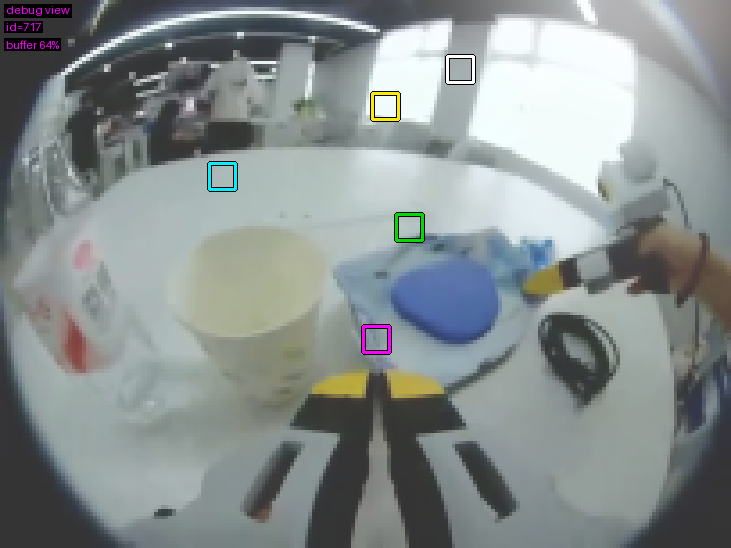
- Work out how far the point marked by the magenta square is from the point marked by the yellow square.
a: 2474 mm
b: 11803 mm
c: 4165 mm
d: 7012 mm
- c: 4165 mm
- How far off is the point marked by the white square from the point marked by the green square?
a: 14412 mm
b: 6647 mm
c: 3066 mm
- c: 3066 mm
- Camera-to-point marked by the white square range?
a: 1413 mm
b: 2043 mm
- b: 2043 mm
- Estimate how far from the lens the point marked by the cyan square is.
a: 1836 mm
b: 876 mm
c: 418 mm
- c: 418 mm
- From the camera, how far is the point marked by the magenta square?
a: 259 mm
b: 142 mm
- b: 142 mm
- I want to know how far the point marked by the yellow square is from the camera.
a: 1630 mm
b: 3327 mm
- b: 3327 mm
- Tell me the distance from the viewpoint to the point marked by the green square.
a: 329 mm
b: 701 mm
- a: 329 mm
